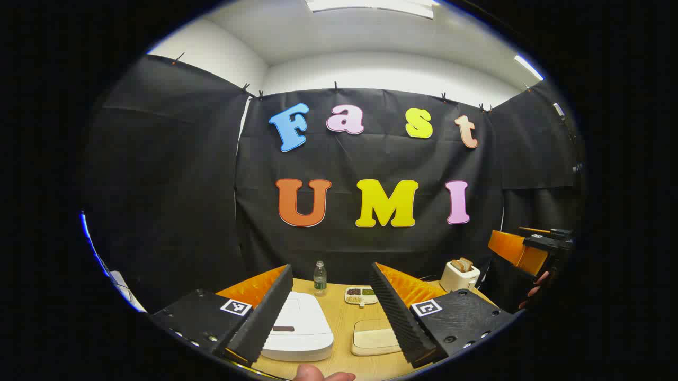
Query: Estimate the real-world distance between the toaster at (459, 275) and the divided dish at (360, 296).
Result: Around 44.7 centimeters
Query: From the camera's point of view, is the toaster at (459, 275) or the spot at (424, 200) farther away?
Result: The spot at (424, 200)
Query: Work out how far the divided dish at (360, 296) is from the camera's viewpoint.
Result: Around 61.4 centimeters
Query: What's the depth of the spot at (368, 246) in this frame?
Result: Around 84.3 centimeters
